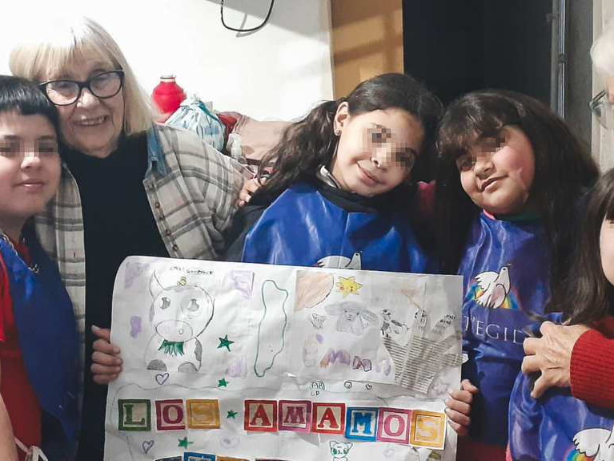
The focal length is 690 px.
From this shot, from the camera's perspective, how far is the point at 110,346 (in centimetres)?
108

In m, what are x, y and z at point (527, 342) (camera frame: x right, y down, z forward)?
(0.31, 0.16, 0.96)

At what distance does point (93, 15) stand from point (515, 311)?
2.03 meters

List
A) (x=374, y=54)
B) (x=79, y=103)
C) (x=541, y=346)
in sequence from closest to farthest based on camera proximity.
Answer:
(x=541, y=346), (x=79, y=103), (x=374, y=54)

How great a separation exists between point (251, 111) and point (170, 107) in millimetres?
562

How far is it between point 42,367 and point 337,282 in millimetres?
450

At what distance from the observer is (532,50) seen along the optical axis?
220 cm

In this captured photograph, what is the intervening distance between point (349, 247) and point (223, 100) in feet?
5.55

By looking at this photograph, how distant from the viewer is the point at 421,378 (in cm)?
103

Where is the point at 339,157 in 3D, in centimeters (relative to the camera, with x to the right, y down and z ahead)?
(5, -12, 113)

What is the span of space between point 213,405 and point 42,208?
0.40 meters

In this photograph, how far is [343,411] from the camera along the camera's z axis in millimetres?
1042

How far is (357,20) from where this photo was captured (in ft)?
8.05

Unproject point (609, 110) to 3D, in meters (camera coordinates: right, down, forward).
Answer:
(0.46, -0.18, 1.03)

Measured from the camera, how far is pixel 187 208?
1.22 meters

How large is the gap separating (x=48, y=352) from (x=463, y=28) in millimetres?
2069

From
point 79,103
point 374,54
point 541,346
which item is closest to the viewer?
point 541,346

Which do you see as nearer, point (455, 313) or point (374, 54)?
point (455, 313)

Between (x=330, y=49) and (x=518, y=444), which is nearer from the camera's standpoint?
(x=518, y=444)

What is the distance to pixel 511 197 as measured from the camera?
100 centimetres

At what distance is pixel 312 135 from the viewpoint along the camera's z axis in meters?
1.21

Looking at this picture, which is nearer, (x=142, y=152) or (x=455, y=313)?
(x=455, y=313)

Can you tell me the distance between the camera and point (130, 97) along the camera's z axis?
118 centimetres
